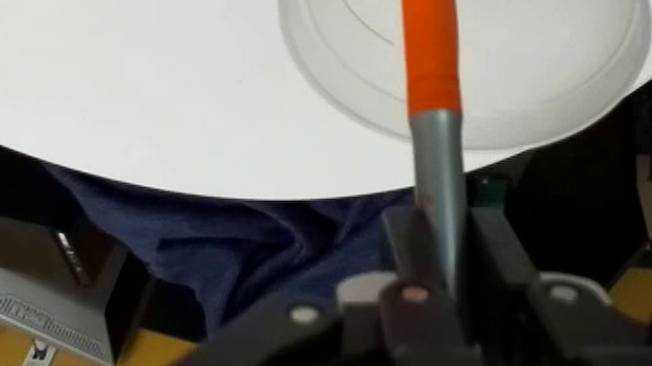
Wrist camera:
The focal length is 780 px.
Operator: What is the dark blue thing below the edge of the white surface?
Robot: It is a piece of crumpled fabric.
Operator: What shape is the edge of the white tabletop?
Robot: The edge of the tabletop is curved.
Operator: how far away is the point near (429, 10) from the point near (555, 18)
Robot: ~8.7 cm
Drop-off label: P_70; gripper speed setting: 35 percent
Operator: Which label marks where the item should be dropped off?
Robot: The drop-off label is P_70.
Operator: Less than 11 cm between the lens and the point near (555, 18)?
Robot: no
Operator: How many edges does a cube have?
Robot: A cube has twelve edges.
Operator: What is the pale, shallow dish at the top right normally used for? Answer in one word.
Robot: Holding
